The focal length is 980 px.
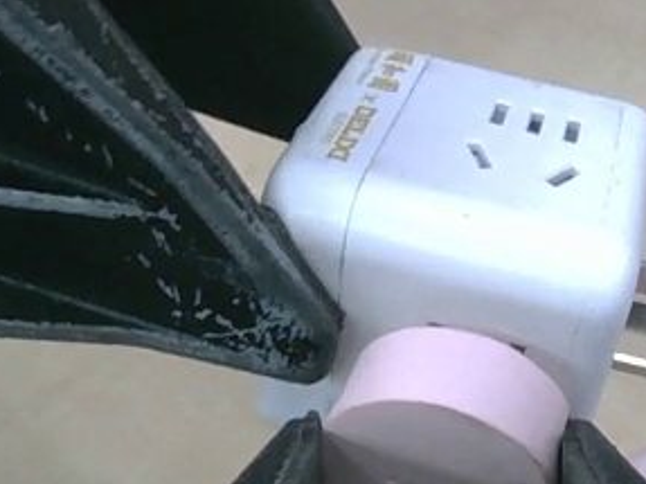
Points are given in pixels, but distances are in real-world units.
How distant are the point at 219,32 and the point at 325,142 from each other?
0.050 meters

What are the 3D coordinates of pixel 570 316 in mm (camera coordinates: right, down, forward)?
(35, 11, 136)

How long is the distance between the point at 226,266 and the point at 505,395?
0.043 meters

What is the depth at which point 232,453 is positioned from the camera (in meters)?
0.318

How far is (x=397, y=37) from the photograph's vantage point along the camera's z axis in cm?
35.8

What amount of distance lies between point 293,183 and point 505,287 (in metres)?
0.035

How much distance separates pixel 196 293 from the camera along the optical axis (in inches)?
5.67

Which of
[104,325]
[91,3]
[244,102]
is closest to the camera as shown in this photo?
[91,3]

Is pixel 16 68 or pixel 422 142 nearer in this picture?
pixel 16 68

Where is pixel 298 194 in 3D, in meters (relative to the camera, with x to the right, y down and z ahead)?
(-0.003, -0.007, 0.147)

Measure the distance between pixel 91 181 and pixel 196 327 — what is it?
0.088ft

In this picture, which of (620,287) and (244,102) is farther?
(244,102)

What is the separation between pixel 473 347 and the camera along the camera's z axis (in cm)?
13.6

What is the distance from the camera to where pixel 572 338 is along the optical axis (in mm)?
137

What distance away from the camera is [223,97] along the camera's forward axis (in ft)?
0.656

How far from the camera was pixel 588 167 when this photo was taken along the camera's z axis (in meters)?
0.151

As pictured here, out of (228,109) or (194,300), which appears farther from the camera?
(228,109)

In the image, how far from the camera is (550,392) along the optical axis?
0.137 metres

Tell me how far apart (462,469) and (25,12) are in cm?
7.9

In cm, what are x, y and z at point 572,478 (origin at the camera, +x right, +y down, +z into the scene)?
(3.0, 2.9, 11.5)

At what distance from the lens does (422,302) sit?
143mm

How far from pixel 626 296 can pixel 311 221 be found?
0.047 meters

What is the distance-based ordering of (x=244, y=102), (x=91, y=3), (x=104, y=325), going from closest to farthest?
1. (x=91, y=3)
2. (x=104, y=325)
3. (x=244, y=102)
